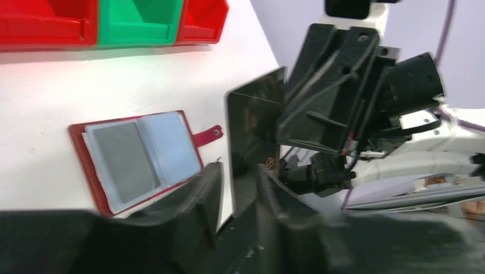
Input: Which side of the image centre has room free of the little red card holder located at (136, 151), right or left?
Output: Right.
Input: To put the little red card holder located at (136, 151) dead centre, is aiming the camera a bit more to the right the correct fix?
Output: No.
